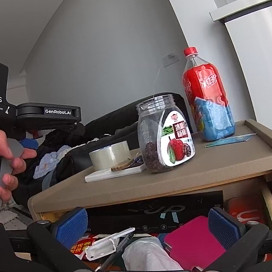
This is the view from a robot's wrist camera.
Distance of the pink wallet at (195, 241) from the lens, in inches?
9.0
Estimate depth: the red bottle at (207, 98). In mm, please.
437
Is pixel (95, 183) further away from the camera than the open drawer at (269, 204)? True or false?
true
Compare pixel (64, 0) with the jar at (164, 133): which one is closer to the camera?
jar at (164, 133)
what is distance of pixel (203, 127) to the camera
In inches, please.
17.9
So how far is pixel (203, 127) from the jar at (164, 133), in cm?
17.8
